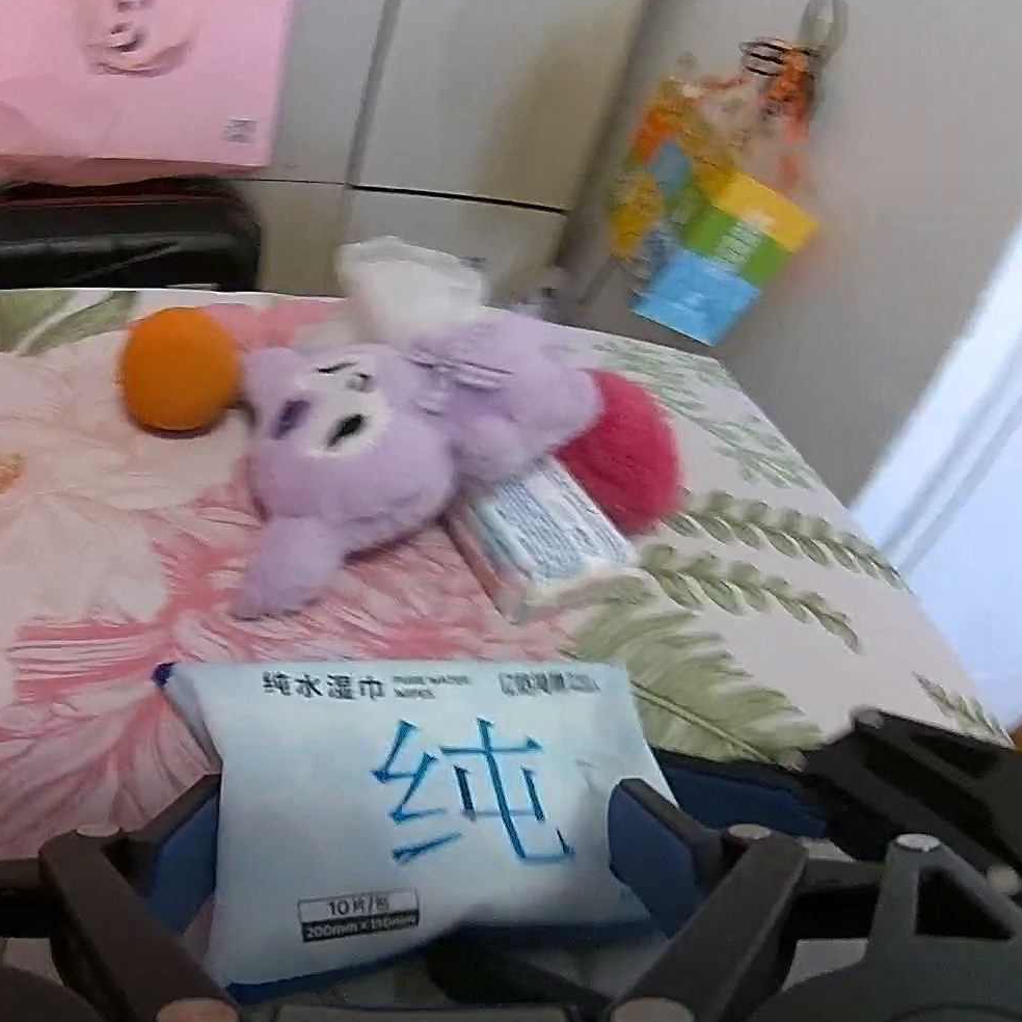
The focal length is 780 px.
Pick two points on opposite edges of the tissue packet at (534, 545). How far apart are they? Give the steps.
Physical size ~ 4.5 cm
Edges: (475, 572), (606, 515)
Size in pixels = sqrt((606 - 475)**2 + (572 - 515)**2) = 143 px
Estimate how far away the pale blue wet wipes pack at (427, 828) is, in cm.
16.4
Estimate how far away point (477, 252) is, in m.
1.04
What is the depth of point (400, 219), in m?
0.96
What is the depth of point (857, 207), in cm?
58.3
